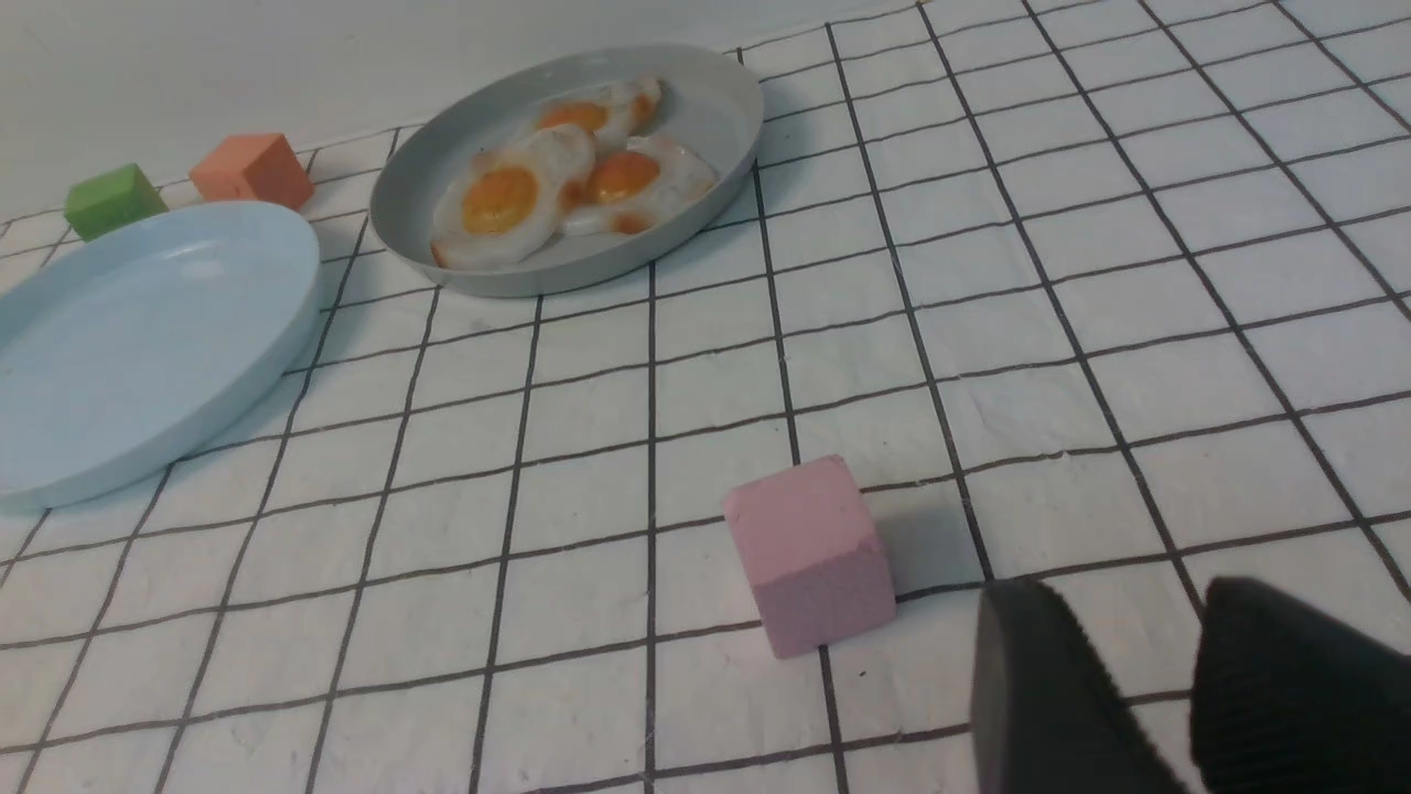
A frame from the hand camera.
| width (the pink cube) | 35 mm |
